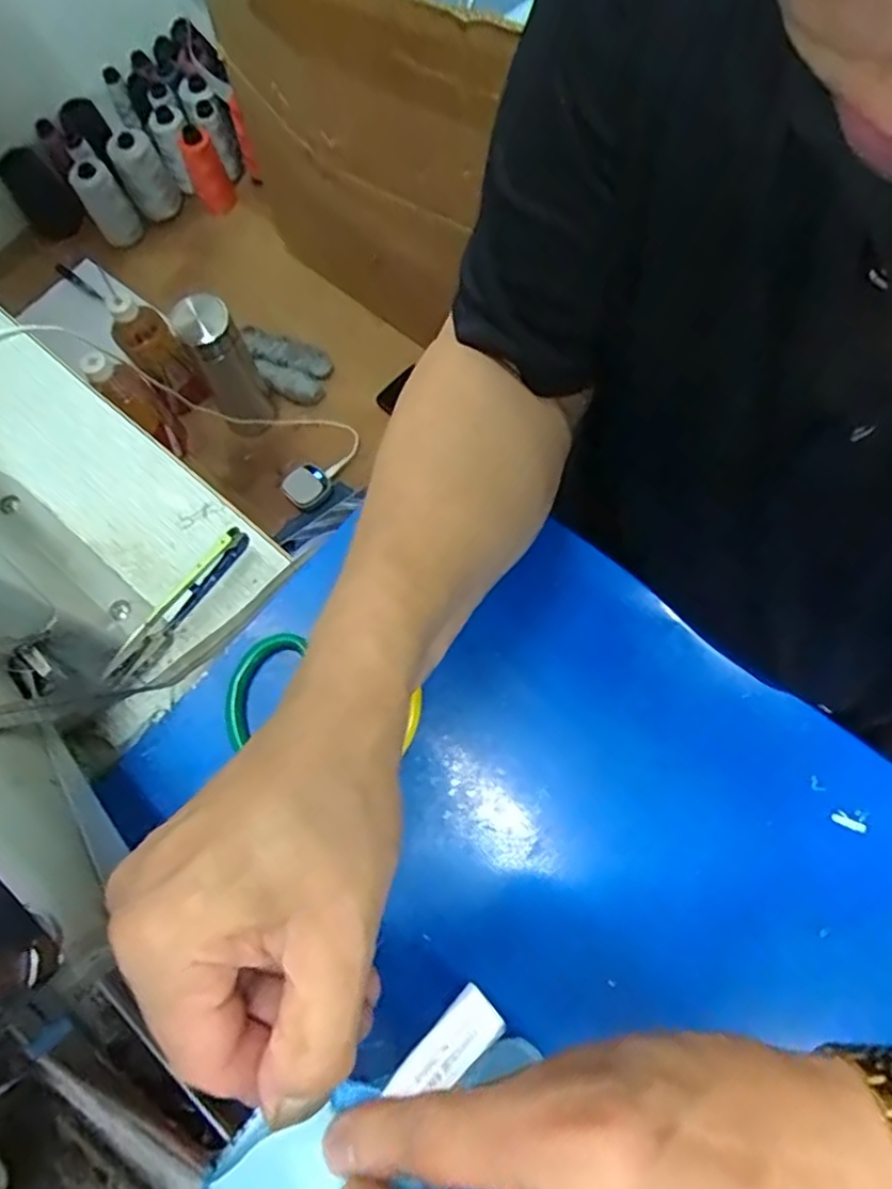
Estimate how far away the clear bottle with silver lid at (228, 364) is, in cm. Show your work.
Edges: (189, 295), (251, 420)
Physical size ≈ 18.0 cm
Size in pixels = √((251 − 189)² + (420 − 295)²) = 140 px
Focal length ≈ 650 px
Depth = focal length × physical size / size in pixels = 650 × 18.0 / 140 = 83.6 cm
